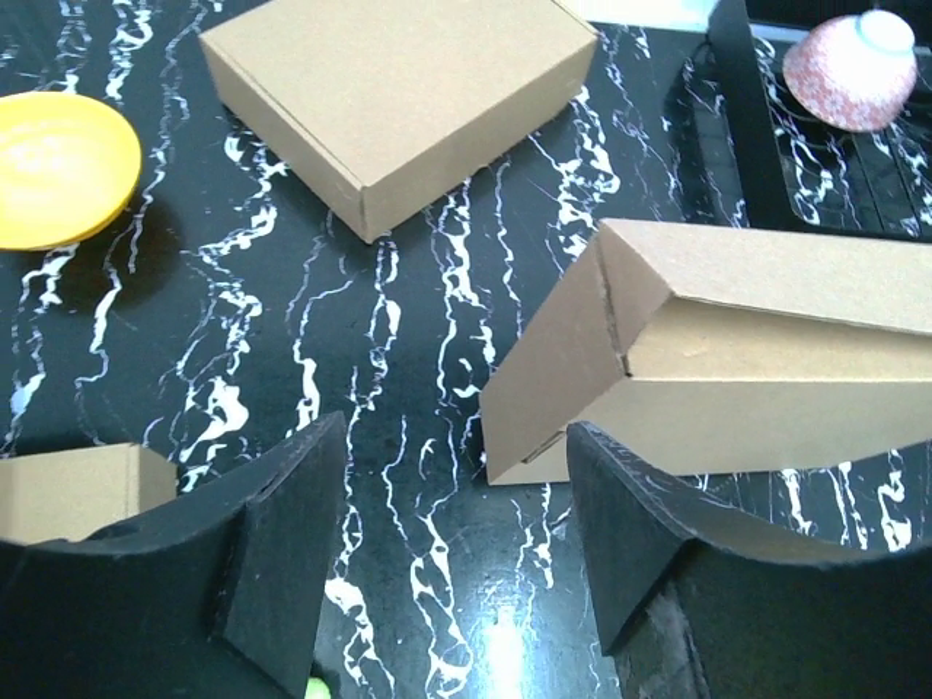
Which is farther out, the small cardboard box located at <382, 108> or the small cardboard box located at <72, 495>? small cardboard box located at <382, 108>
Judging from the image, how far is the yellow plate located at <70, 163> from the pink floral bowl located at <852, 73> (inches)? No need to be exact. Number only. 25
